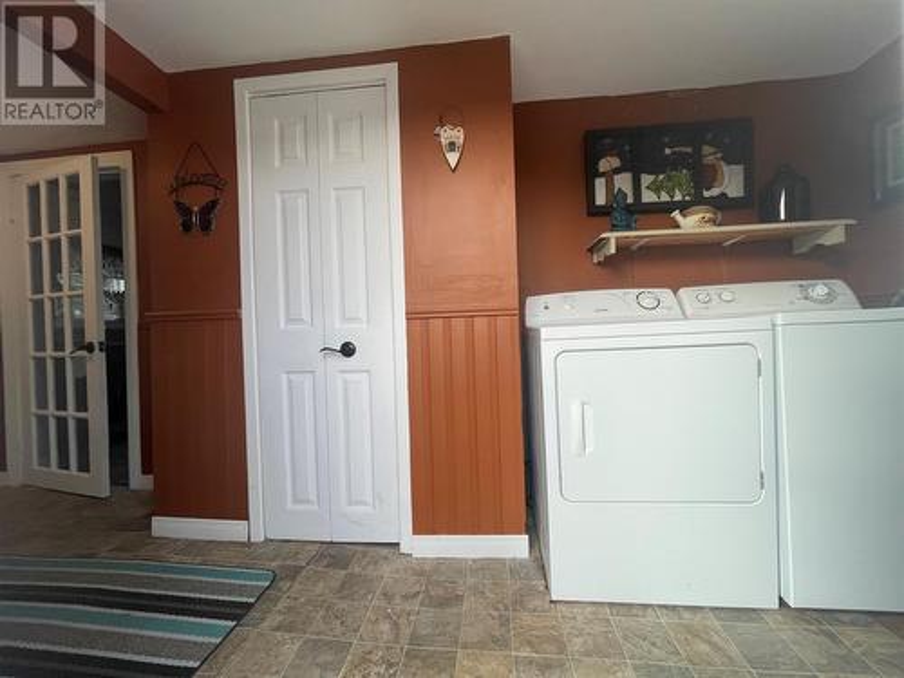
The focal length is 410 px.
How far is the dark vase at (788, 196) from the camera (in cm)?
206.2
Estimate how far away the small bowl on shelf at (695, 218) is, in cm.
197.3
